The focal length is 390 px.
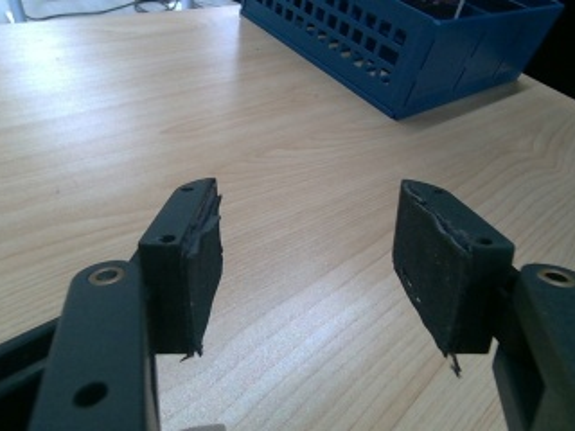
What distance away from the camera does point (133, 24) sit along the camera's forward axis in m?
0.402

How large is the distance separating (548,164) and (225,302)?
32.7cm

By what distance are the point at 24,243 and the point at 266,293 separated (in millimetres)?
128

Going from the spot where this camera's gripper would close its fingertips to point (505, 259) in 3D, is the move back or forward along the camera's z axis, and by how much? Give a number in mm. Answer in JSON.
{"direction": "back", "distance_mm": 36}

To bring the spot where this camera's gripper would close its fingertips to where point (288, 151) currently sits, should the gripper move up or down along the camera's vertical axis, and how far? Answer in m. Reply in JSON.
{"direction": "up", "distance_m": 0.050}

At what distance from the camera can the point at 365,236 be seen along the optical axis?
24.9 centimetres

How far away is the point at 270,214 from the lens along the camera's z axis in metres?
0.246

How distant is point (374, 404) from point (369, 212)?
12.6 cm

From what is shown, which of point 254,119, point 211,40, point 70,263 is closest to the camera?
point 70,263

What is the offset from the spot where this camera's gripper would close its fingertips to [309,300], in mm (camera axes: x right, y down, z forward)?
(3, 43, 95)

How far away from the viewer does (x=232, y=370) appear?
0.573ft

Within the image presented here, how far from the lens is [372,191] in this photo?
0.281 meters

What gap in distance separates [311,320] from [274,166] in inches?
4.84

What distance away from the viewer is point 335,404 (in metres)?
0.172

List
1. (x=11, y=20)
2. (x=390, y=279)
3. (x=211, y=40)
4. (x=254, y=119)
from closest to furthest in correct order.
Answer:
(x=390, y=279), (x=254, y=119), (x=211, y=40), (x=11, y=20)

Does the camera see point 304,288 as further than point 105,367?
Yes

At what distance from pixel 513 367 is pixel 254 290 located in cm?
14.6

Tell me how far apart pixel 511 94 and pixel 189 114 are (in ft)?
1.219

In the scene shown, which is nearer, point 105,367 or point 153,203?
point 105,367

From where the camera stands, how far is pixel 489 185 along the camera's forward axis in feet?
1.033

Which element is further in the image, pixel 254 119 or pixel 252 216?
pixel 254 119

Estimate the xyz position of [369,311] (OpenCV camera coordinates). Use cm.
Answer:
(4.4, 5.2, 20.9)

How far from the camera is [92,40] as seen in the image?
36.2cm

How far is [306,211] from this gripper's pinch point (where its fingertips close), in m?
0.143

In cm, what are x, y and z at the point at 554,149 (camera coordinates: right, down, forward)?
(25.8, -6.3, 37.7)

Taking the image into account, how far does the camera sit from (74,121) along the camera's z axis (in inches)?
10.81

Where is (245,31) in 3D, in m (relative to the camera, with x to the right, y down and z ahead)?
(-0.048, -0.208, 0.440)
